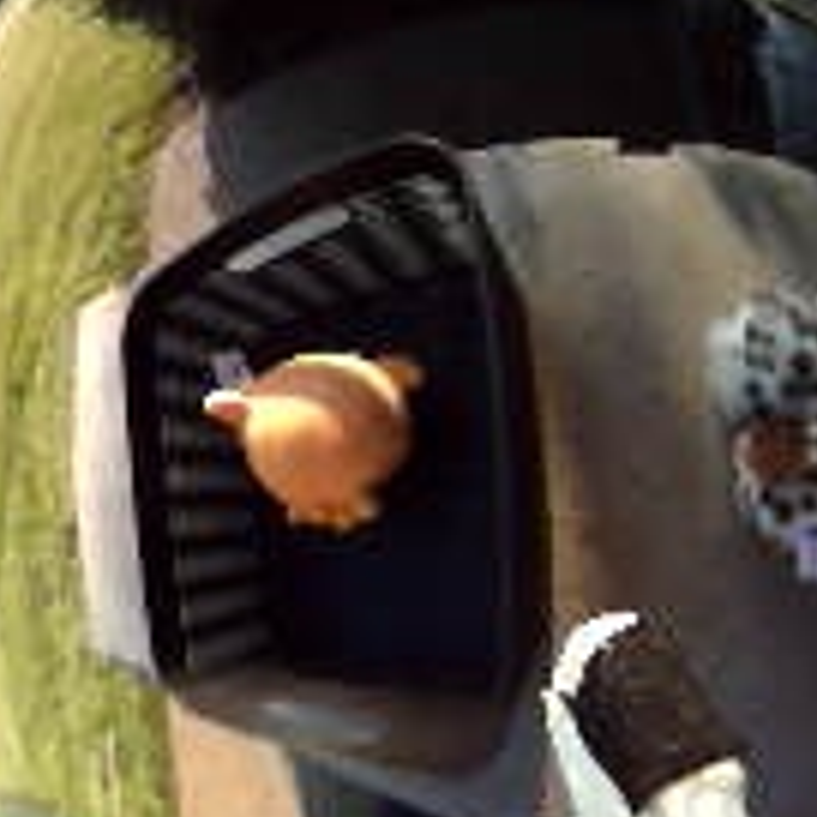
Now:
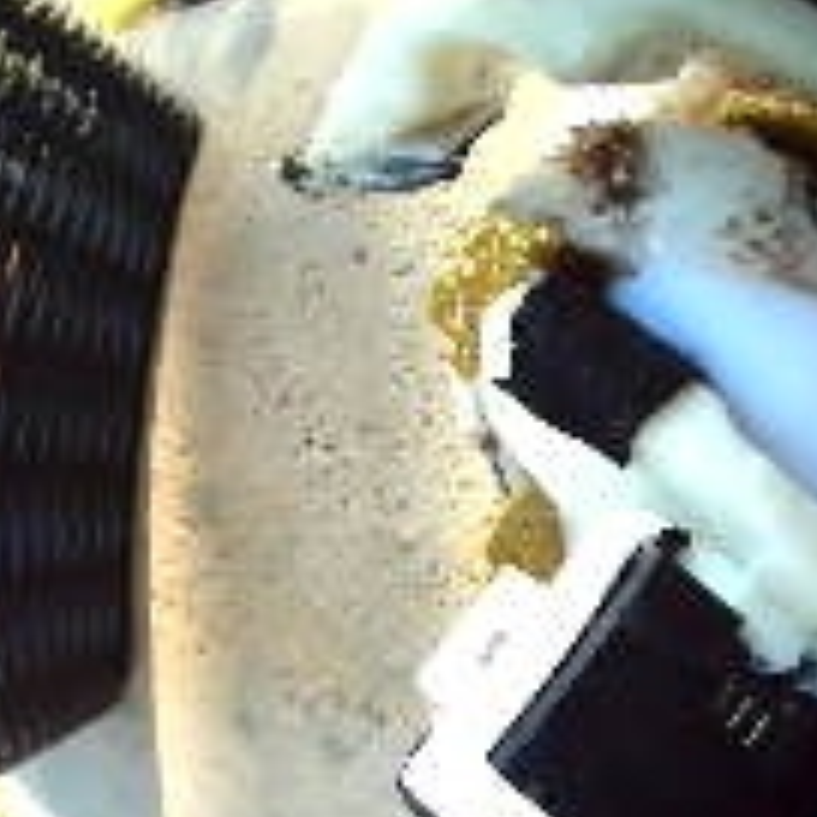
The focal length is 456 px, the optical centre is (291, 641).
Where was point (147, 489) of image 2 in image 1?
[548, 527]
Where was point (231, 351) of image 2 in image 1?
[596, 447]
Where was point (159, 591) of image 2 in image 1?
[561, 586]
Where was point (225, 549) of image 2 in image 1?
[609, 555]
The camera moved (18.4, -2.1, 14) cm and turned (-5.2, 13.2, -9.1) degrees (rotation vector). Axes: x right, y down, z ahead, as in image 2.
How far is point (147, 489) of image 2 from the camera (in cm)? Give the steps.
In image 1: (548, 527)
Lens distortion: too large to triangulate
Depth ≈ 18.0 cm
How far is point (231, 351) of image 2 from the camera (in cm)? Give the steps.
In image 1: (596, 447)
Lens distortion: too large to triangulate
Depth ≈ 14.7 cm
